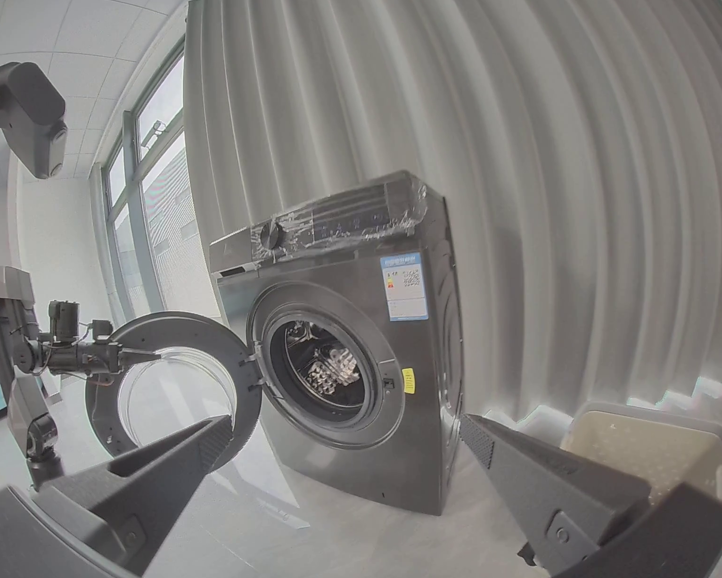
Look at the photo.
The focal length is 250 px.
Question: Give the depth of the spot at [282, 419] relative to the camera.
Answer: 66.9 cm or so.

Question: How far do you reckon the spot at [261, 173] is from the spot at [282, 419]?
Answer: About 97.8 cm apart.

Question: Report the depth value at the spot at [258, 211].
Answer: Roughly 100.6 cm from the viewpoint.

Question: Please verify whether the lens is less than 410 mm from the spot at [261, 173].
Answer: No.

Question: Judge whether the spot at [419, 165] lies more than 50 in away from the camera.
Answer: No.

